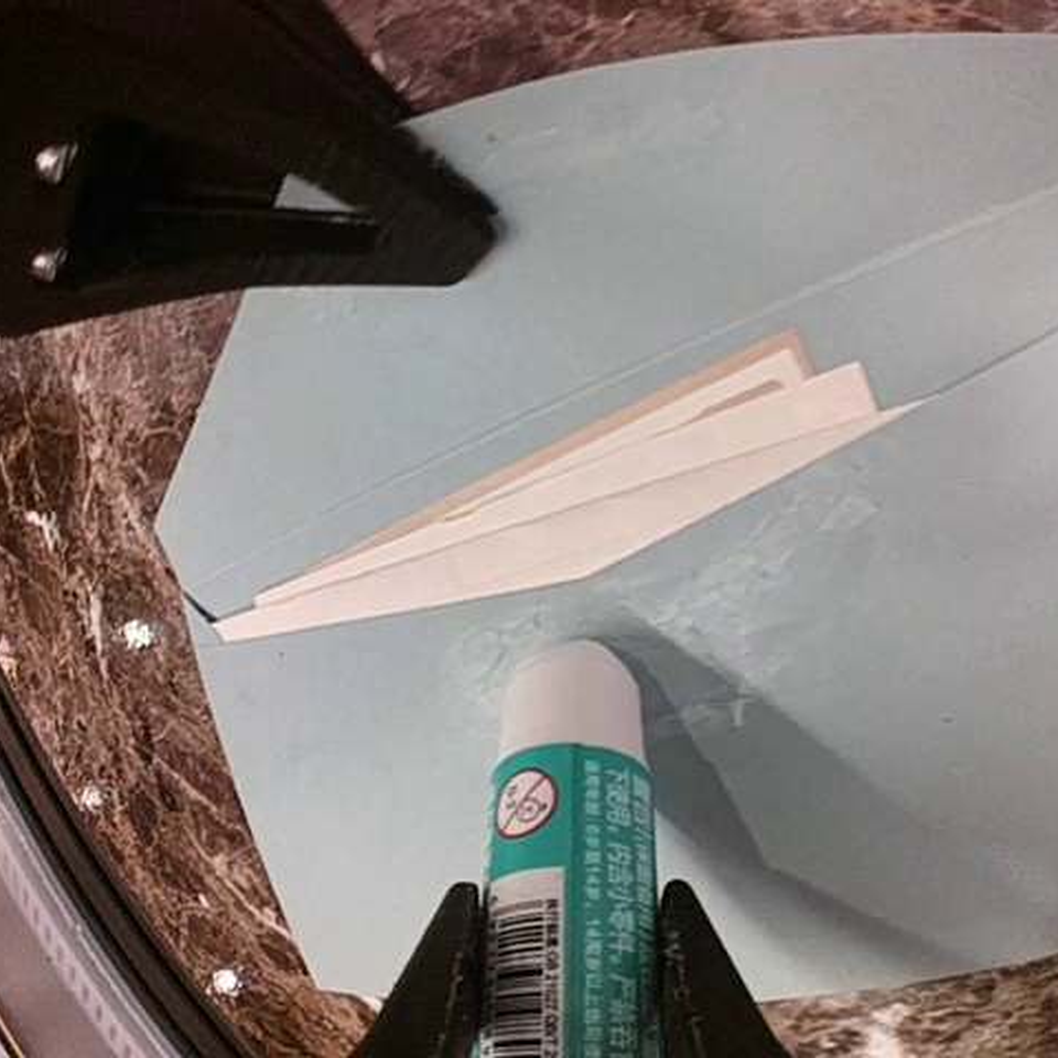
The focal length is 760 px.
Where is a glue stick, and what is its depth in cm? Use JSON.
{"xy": [569, 986], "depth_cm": 6.8}
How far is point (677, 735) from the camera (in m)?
0.116
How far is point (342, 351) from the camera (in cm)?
12.9
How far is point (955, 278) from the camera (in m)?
0.092
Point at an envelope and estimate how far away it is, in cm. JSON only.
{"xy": [966, 673], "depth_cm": 9.6}
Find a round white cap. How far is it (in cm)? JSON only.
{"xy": [574, 695], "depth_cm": 10.4}
